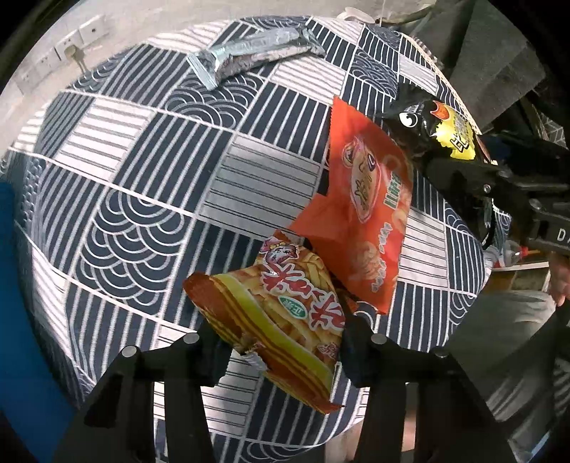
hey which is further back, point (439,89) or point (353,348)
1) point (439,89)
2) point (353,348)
1

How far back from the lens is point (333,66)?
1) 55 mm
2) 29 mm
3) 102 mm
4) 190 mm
4

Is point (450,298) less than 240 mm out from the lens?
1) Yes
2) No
1

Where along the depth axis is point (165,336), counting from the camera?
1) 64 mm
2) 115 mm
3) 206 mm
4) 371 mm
2

